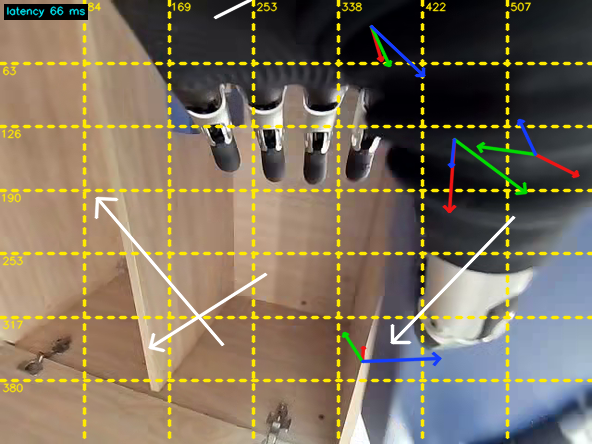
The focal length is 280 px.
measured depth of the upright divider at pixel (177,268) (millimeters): 538
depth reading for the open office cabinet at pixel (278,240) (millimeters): 743
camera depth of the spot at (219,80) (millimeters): 80
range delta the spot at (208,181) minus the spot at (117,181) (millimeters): 207
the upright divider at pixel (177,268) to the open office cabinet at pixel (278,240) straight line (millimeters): 274
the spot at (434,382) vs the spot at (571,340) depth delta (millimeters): 36
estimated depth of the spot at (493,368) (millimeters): 226
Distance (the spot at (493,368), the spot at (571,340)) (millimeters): 57
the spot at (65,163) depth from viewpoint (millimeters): 656
